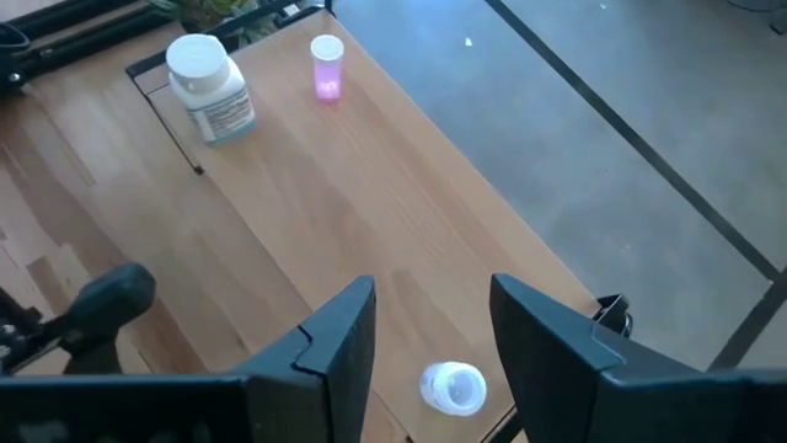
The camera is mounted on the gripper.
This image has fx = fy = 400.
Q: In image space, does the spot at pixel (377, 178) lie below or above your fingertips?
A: above
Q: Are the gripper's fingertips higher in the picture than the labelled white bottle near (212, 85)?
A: no
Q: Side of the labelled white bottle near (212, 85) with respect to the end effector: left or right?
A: left
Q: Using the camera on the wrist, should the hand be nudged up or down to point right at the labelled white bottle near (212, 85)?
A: up
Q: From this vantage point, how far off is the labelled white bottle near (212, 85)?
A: 28.7 cm
